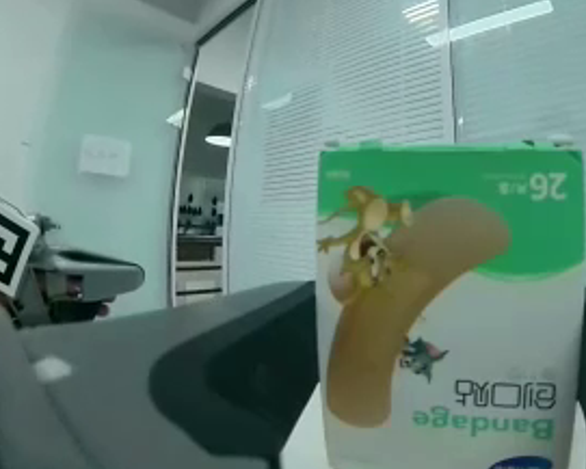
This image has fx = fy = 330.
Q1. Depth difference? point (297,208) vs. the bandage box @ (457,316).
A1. ~107.6 cm.

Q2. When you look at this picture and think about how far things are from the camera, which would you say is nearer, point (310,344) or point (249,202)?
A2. Point (310,344).

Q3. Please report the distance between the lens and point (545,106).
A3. ~48.6 cm.

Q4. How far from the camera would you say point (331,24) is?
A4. ~103.4 cm.

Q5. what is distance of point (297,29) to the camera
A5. ~120.0 cm.

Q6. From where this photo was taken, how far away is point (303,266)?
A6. ~112.7 cm.

